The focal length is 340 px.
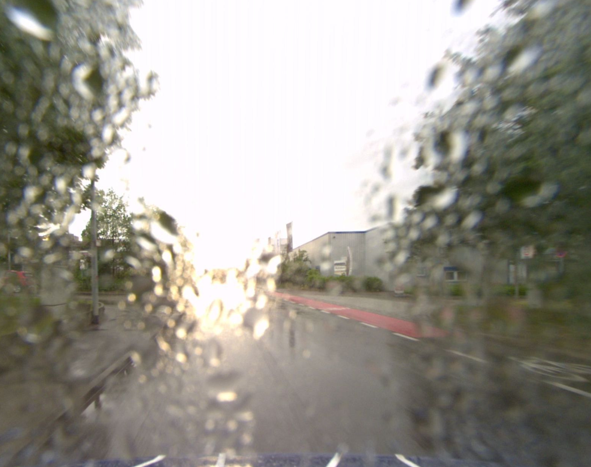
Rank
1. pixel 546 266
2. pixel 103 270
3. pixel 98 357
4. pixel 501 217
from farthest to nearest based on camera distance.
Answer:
pixel 546 266 → pixel 103 270 → pixel 501 217 → pixel 98 357

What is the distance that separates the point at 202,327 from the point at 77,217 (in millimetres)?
6012

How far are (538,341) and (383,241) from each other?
2603cm

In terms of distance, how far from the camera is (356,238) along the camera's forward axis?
3773 centimetres

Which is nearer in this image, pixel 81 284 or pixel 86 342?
pixel 86 342

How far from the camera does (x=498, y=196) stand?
9.14m

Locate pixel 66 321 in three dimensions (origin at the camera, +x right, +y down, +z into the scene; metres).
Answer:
(-5.88, 2.22, 7.66)

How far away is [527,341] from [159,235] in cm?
3024

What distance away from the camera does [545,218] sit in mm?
9467

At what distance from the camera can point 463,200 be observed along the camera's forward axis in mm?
10776

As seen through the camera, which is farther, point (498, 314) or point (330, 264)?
point (330, 264)

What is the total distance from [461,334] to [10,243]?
30927 mm

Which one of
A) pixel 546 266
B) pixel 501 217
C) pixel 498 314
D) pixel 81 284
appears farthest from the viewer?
pixel 546 266

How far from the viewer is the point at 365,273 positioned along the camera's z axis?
31.8 m

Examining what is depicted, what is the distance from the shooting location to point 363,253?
3767cm

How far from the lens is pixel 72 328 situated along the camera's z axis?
7456mm

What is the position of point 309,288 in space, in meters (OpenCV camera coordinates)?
(1.07, 5.25, 33.07)

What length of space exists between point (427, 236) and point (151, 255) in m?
26.0

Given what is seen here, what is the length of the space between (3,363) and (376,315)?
11342mm

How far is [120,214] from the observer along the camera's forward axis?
27025 mm

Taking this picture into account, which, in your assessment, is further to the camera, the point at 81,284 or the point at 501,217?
the point at 81,284

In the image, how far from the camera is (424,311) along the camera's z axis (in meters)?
14.1

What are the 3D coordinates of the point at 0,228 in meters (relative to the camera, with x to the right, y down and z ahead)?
(-10.01, -0.28, 10.04)
